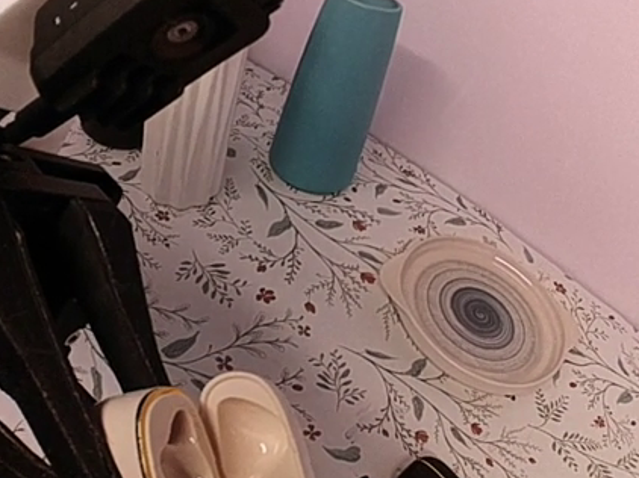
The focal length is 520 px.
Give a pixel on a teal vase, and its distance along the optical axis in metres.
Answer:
[335, 91], 0.474 metres

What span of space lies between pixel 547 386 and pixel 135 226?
1.359ft

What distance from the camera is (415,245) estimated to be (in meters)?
0.544

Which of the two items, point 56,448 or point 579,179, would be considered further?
point 579,179

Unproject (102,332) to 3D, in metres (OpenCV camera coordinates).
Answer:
(-0.053, 0.023, 0.118)

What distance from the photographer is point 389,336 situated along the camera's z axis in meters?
0.442

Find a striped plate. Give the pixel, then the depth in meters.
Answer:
(479,313), 0.480 meters

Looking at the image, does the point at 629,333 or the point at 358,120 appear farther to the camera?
the point at 629,333

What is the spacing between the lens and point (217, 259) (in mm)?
449

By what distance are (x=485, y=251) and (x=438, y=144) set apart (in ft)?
0.562

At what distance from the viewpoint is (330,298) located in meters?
0.455

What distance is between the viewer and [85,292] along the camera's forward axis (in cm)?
12.0

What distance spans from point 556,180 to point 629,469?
1.093 feet

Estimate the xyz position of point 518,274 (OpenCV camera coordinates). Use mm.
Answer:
(217, 38, 535)

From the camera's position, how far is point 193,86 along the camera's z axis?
39.4 cm

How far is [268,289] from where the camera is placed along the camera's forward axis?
1.452ft

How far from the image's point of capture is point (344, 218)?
1.781ft

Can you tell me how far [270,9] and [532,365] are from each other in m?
0.437

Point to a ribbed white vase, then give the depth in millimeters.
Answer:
(191,136), 430 millimeters

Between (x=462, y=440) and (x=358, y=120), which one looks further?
(x=358, y=120)
